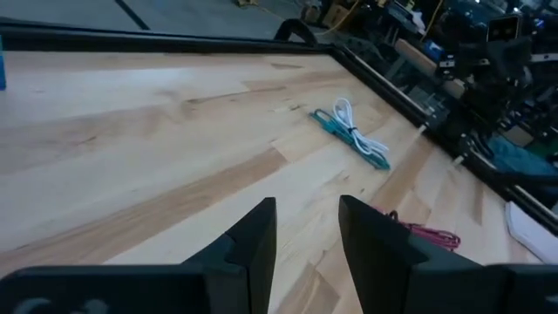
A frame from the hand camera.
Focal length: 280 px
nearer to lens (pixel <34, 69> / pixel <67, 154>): pixel <67, 154>
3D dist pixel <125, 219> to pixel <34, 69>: 6.9 inches
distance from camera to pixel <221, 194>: 10.2 inches
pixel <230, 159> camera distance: 11.7 inches
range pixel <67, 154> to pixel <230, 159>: 5.4 inches
